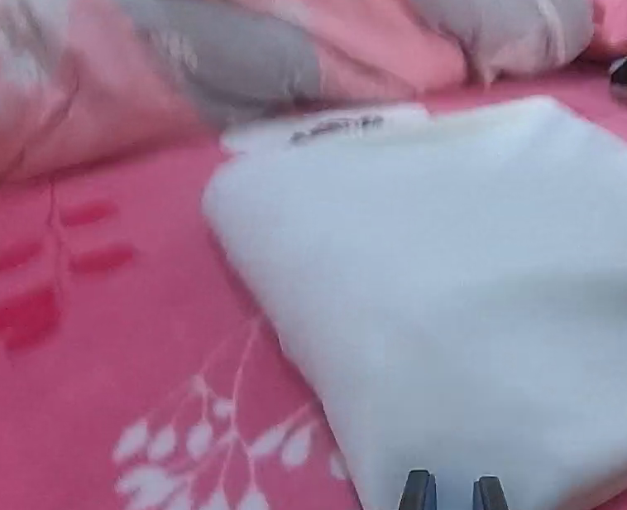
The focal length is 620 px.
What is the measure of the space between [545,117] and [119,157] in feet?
1.171

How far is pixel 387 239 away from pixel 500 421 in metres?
0.114

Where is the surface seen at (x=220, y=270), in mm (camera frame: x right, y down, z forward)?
(-50, 7, 331)

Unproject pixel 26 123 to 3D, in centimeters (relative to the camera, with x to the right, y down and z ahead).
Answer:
(-24.5, -11.5, 47.5)

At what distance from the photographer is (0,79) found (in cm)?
45.8

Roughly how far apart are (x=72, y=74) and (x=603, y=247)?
43.6 cm

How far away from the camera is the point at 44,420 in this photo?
0.227 metres

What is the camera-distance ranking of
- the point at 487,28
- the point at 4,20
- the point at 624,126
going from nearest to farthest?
the point at 4,20
the point at 624,126
the point at 487,28

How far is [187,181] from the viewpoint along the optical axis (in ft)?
1.565

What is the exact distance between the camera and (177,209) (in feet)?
1.403

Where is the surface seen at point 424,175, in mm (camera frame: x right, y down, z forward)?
(56, -41, 314)

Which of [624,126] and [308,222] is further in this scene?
[624,126]

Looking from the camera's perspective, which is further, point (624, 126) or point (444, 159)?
point (624, 126)

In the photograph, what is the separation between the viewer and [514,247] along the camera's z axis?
240 mm

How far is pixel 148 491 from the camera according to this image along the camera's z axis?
18.5cm

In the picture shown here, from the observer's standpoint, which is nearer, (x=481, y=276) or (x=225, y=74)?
(x=481, y=276)

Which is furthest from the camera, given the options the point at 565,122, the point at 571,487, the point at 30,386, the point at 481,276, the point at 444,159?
the point at 565,122

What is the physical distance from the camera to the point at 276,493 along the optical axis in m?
0.177

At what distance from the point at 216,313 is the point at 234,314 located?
1.0 centimetres

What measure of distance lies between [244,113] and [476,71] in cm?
26.8

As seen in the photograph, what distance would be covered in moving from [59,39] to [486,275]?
427 mm

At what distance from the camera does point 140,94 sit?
507 millimetres

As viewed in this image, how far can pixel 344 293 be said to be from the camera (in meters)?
0.230
